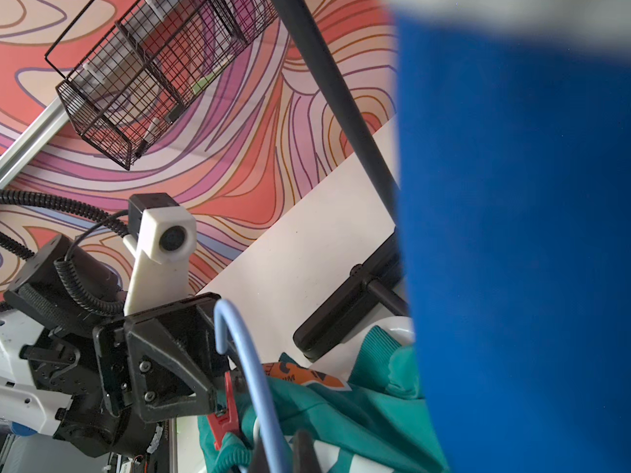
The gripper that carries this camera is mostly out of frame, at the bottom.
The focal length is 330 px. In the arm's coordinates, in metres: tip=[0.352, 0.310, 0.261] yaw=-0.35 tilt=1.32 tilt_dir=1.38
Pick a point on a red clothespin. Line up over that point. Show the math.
Red clothespin: at (223, 413)
Spot straight below the gripper: (290, 452)
Gap right in the picture ≈ -0.084 m
Gap up in the picture ≈ 0.052 m
Picture right, in the arm's axes = (cos(yaw), sin(yaw)) = (cos(-0.35), sin(-0.35)) = (0.939, -0.343)
Picture up, in the arm's axes = (-sin(yaw), cos(yaw)) = (0.343, 0.939)
Move = gap right · picture right + gap up · picture up = -0.084 · (0.939, -0.343) + 0.052 · (0.343, 0.939) = (-0.061, 0.078) m
Target = tip + move = (0.352, 0.310) + (-0.061, 0.078) = (0.291, 0.388) m
Distance to move = √((-0.061)² + 0.078²) = 0.099 m
Lined up already (within 0.02 m)? 0.099 ≥ 0.02, so no
